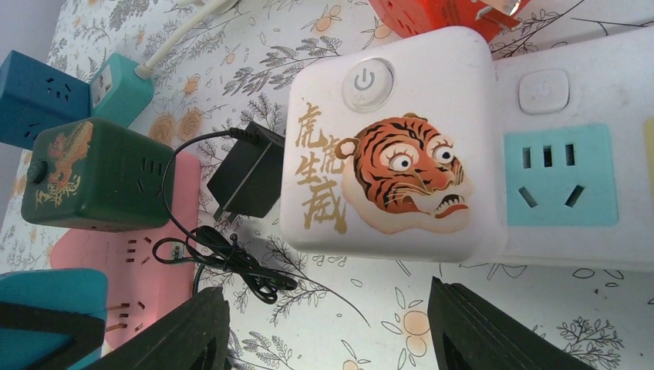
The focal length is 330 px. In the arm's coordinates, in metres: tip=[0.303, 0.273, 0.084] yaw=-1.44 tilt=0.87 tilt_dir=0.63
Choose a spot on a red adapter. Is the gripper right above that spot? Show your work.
Red adapter: pixel (412, 17)
Where the gripper would land: (414, 298)
Gap right in the image: about 0.021 m
Gap up in the image: about 0.116 m
Image right, in the arm's axes = (cos(yaw), sin(yaw)) = (cos(-1.44), sin(-1.44)) = (0.130, -0.991)
Image up, in the arm's axes = (-sin(yaw), cos(yaw)) = (0.991, 0.130)
Move = gap right * image right + gap up * image up = 0.021 * (0.130, -0.991) + 0.116 * (0.991, 0.130) = (0.118, -0.006) m
New position = tip + move = (0.303, 0.273) + (0.118, -0.006) = (0.421, 0.267) m
Length of the move = sqrt(0.118^2 + (-0.006)^2) = 0.118 m
Lined up (within 0.02 m)? 0.118 >= 0.02, so no
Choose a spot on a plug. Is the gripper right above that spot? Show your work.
Plug: pixel (244, 185)
Where the gripper would land: (414, 298)
Gap right in the image: about -0.080 m
Gap up in the image: about 0.058 m
Image right, in the arm's axes = (cos(yaw), sin(yaw)) = (cos(-1.44), sin(-1.44)) = (0.130, -0.991)
Image up, in the arm's axes = (-sin(yaw), cos(yaw)) = (0.991, 0.130)
Move = gap right * image right + gap up * image up = -0.080 * (0.130, -0.991) + 0.058 * (0.991, 0.130) = (0.047, 0.087) m
New position = tip + move = (0.303, 0.273) + (0.047, 0.087) = (0.350, 0.360) m
Length of the move = sqrt(0.047^2 + 0.087^2) = 0.099 m
Lined up (within 0.02 m)? 0.099 >= 0.02, so no
